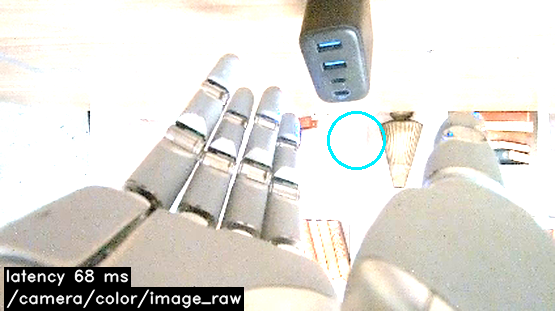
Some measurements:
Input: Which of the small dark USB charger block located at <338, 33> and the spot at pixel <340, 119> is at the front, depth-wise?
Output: the small dark USB charger block located at <338, 33>
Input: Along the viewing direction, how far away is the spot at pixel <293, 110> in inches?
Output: 22.1 inches
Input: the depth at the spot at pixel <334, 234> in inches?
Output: 22.5 inches
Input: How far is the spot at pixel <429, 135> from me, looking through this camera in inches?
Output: 22.0 inches
